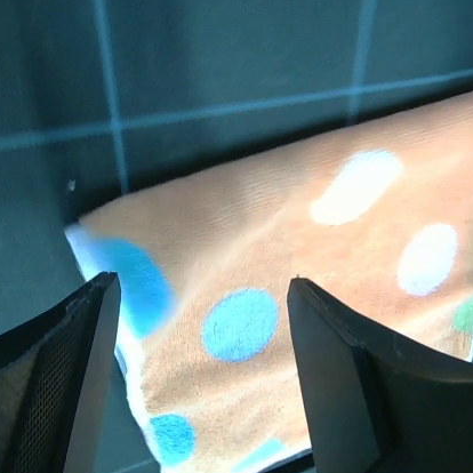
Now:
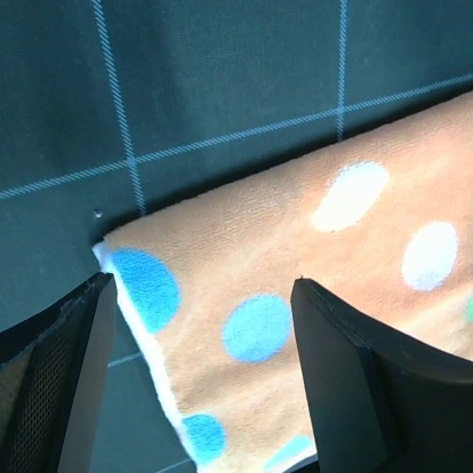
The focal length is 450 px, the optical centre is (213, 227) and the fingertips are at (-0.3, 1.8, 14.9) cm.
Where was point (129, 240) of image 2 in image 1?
[111, 223]
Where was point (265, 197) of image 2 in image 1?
[266, 181]
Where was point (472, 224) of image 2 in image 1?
out of view
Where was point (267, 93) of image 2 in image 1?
[278, 61]
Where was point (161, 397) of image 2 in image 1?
[130, 395]
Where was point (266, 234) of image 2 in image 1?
[262, 224]
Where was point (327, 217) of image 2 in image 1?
[327, 209]
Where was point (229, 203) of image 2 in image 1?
[226, 186]
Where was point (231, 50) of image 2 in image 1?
[244, 6]
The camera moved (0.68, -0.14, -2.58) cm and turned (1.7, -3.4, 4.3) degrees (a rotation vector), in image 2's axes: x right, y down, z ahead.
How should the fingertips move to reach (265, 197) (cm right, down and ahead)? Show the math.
Same point in image 1: (266, 181)
Lens distortion: small
Corrected for the turn = (266, 181) rotated by (-1.7, 3.4, -4.3) degrees = (290, 189)
Disparity in x = 290 - 265 = 25 px
Pixels from centre = 290 - 213 = 77 px
Depth = (focal length · move right - pixels from centre · move ahead) / disparity = (450 · 0.68 - 77 · (-2.58)) / 25 = (306 - (-198.66)) / 25 = 504.66 / 25 = 20.2 cm
Right of the camera = (x - centre x) · depth / focal length = (265 - 213) · 20.2 / 450 = 2.3 cm
Down from the camera = (y - centre y) · depth / focal length = (197 - 227) · 20.2 / 450 = -1.3 cm
From the fingertips = (right, down, depth) - fingertips = (2.3, -1.3, 20.2) - (-0.3, 1.8, 14.9) = (2.6, -3.1, 5.3) cm
Between the fingers? no
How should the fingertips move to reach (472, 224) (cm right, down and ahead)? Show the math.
Same point in image 1: out of view, so can't triangulate
Depth ≈ 28.0 cm
Right of the camera ≈ 16.3 cm
Down from the camera ≈ -0.2 cm
From the fingertips = (right, down, depth) - fingertips = (16.3, -0.2, 28.0) - (-0.3, 1.8, 14.9) = (16.6, -2.0, 13.1) cm
Between the fingers? no
